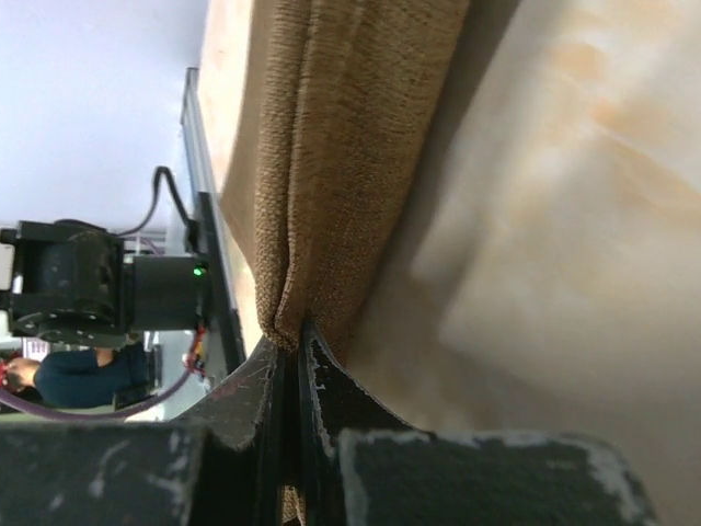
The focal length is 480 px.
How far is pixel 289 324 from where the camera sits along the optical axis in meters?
0.14

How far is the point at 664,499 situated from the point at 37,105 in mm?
659

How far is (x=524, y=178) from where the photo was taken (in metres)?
0.10

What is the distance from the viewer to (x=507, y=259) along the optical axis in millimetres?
108

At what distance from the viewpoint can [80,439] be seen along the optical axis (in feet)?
0.10

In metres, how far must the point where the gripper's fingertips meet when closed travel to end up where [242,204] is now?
0.19

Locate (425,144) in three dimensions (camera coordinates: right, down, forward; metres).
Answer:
(0.021, -0.034, 0.137)

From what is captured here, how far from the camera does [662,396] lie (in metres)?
0.08

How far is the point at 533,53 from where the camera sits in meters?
0.10

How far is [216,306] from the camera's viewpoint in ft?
1.17

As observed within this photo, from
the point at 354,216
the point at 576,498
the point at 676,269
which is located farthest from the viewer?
the point at 354,216

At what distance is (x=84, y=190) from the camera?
25.01 inches

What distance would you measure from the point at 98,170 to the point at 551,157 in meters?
0.66

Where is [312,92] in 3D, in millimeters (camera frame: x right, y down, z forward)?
(-10, -44, 122)

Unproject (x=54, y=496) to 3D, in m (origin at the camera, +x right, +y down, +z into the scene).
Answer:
(-0.019, 0.015, 0.029)

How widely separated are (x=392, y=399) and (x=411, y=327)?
2.6cm

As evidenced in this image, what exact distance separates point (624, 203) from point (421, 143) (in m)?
0.06

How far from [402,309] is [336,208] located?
0.120ft

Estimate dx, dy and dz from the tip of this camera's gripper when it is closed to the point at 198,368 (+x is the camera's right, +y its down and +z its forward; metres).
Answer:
(-0.117, 0.072, 0.260)

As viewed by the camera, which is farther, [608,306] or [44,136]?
[44,136]

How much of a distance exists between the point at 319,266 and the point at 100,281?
0.25m

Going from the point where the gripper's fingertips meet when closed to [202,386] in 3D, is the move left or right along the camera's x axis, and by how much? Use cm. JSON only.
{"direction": "left", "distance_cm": 12.0}

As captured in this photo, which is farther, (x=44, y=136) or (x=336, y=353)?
(x=44, y=136)

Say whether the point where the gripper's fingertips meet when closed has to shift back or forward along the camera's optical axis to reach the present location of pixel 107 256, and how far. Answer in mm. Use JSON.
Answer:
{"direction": "forward", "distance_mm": 195}

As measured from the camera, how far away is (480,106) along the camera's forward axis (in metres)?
0.12

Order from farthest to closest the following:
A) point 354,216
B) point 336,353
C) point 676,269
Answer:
point 336,353, point 354,216, point 676,269
